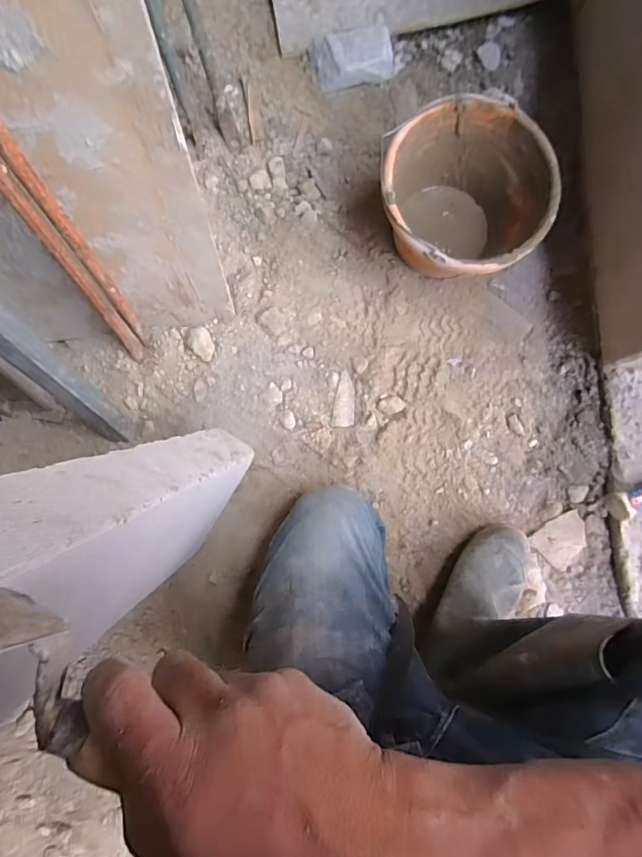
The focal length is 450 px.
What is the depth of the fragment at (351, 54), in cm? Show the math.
Opposite edges: (311, 65), (393, 50)
Real span ≈ 14.5 cm
Span in the image = √((393 - 311)² + (65 - 50)²) = 83 px
Distance = focal length · real span / span in the image = 450 · 14.5 / 83 = 78.6 cm
